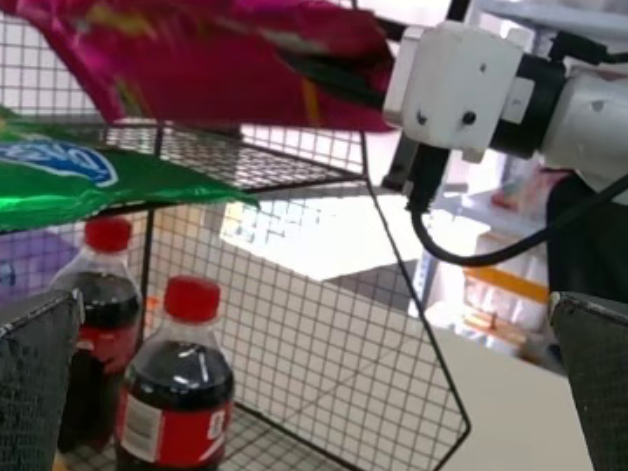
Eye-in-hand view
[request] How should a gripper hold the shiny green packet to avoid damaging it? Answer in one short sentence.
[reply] Grip it gently by its flat edge so the packet isn't crushed or torn.
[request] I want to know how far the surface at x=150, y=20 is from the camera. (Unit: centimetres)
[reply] About 31.9 cm.
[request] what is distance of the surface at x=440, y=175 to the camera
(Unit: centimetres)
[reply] About 32.2 cm.
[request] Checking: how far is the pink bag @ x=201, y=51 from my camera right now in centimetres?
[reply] About 32.7 cm.
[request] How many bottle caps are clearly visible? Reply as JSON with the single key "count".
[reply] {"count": 2}
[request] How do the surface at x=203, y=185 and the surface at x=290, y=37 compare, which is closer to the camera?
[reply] The surface at x=203, y=185.
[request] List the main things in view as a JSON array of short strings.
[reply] ["pink packet", "green packet", "dark drink bottles", "black wire mesh rack", "white robot arm", "black cable", "gripper fingers"]
